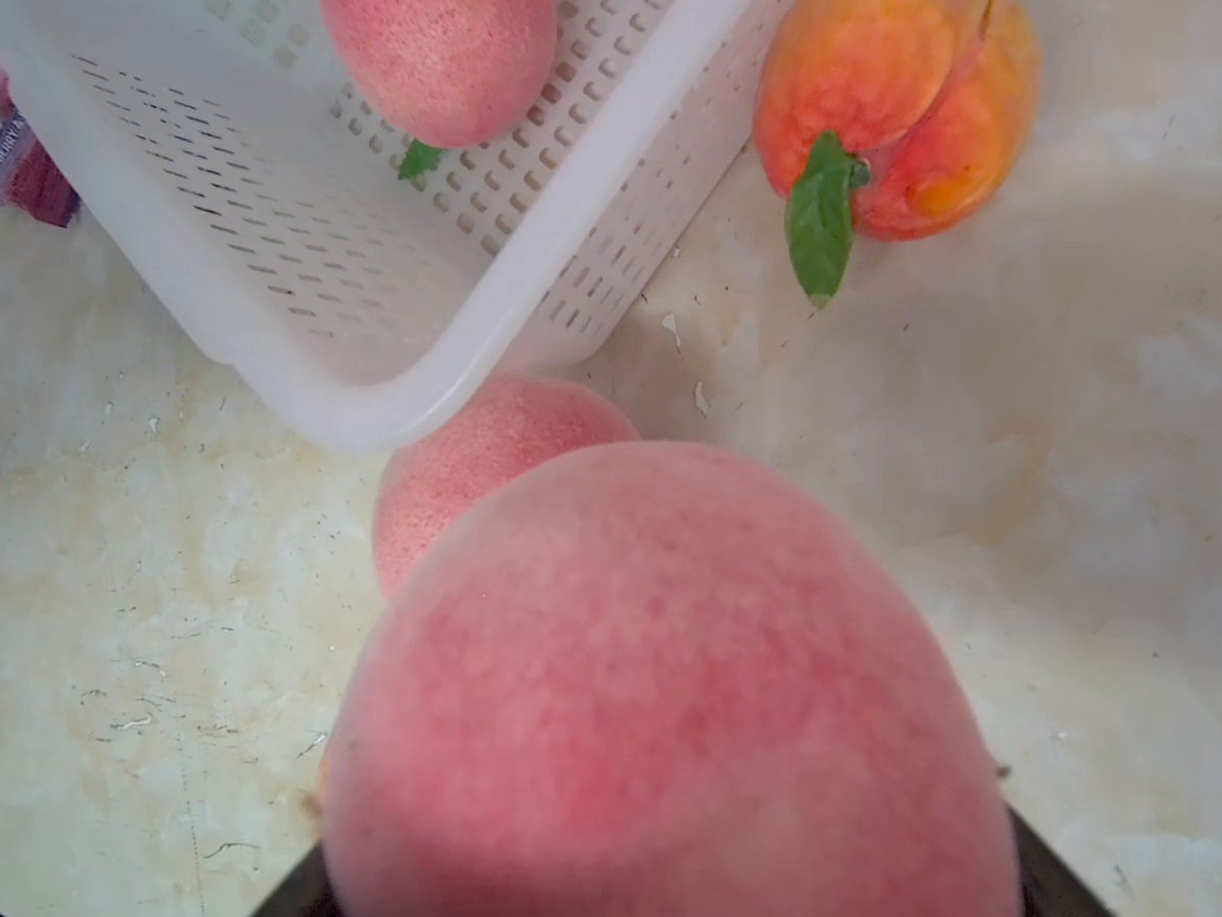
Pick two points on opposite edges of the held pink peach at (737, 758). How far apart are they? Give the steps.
Physical span ≈ 7.1 cm
Edge pixels: (327, 758), (991, 758)
Span in the image = 991 - 327 = 664 px
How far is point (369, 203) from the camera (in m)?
0.268
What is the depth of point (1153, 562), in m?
0.187
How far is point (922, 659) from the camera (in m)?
0.073
